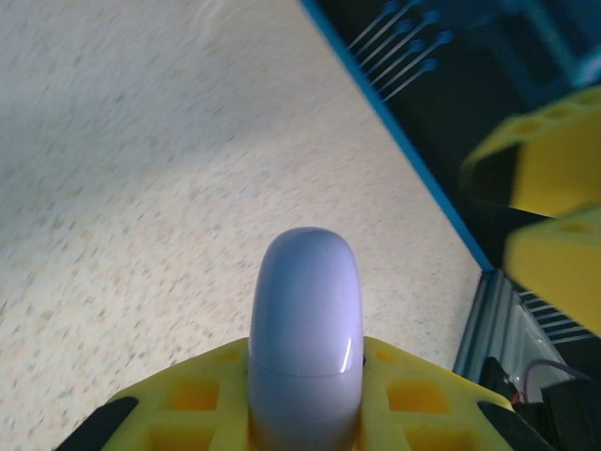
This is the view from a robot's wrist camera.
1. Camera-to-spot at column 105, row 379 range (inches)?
About 8 in from the camera.
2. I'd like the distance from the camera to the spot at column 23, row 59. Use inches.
10 in or so.
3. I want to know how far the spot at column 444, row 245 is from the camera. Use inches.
Estimated at 22 in.
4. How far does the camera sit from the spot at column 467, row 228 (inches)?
26 in or so.
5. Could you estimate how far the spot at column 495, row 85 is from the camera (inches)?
About 21 in from the camera.
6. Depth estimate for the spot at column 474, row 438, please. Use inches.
2 in.
